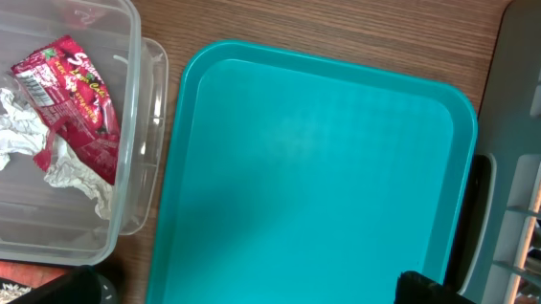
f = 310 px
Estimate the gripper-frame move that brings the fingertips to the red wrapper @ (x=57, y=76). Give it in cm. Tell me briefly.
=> Go 16.7 centimetres left, 3.0 centimetres up and 21.0 centimetres forward.
